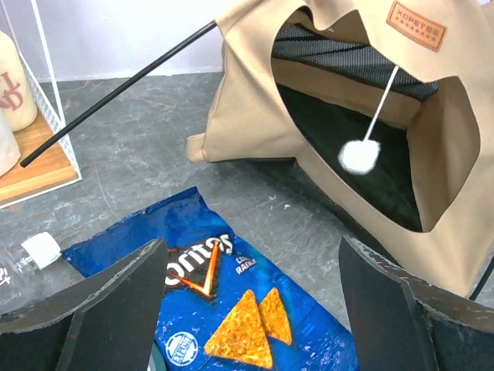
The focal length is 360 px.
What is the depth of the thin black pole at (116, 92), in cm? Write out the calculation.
Actual size ≈ 23.1 cm
Edges: (20, 164), (214, 21)
Size in pixels = √((214 - 20)² + (164 - 21)²) = 241 px
Depth = focal length · actual size / size in pixels = 360 · 23.1 / 241 = 34.5 cm
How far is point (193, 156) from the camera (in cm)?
41.3
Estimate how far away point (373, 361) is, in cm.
10.6
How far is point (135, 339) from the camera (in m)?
0.11
